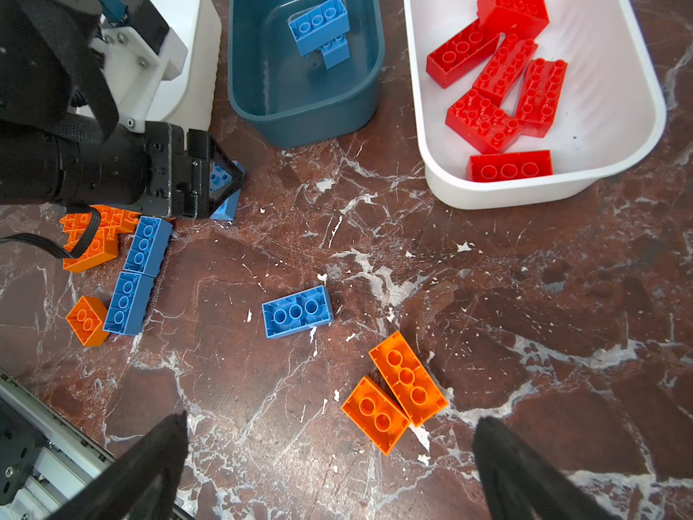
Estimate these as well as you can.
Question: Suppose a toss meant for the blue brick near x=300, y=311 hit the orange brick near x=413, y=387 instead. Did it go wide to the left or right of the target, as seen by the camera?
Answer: right

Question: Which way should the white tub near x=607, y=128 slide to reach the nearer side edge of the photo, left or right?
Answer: right

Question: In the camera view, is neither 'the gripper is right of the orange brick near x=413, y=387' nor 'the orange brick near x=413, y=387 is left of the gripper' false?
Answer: no

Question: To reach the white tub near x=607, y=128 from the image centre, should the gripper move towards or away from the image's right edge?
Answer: towards

